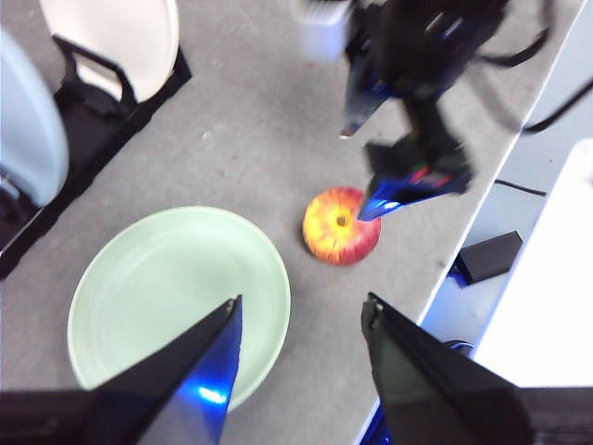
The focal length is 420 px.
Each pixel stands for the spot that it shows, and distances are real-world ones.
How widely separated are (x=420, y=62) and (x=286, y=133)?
9.87 inches

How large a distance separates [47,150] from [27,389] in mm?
217

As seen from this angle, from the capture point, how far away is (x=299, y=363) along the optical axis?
1.241 ft

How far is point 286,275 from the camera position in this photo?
15.32 inches

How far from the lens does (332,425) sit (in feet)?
1.167

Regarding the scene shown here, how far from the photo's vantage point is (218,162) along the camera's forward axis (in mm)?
474

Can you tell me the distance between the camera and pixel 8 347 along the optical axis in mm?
398

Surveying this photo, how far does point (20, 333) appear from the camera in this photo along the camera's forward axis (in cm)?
40.3

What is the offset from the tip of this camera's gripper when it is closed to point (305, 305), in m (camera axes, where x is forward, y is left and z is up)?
(0.268, -0.002, -0.052)

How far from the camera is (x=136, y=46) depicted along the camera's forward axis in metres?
0.462

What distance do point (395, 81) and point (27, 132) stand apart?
32.9 cm

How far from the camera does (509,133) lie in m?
0.468

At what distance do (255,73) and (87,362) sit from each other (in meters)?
0.368

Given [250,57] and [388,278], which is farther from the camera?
[250,57]

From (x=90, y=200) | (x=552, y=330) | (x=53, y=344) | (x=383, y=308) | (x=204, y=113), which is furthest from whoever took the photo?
(x=204, y=113)

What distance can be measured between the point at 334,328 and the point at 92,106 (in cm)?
37.4

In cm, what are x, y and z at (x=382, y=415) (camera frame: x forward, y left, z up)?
(38.3, -7.1, -17.4)

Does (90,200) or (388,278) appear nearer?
(388,278)

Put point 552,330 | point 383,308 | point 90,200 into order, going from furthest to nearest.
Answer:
point 90,200 > point 552,330 > point 383,308

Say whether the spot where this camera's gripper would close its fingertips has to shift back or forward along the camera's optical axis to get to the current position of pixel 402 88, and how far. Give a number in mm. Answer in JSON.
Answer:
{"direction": "forward", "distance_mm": 139}

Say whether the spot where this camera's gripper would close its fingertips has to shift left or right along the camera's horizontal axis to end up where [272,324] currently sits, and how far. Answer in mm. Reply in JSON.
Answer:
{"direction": "left", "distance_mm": 28}

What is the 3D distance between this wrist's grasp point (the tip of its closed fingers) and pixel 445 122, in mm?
188

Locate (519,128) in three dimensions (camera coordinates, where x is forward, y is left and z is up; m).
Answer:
(0.470, -0.240, 0.105)

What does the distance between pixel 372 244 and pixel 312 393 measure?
14.0cm

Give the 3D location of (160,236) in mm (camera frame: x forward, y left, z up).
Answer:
(426, 144, -14)

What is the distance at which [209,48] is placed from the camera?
546mm
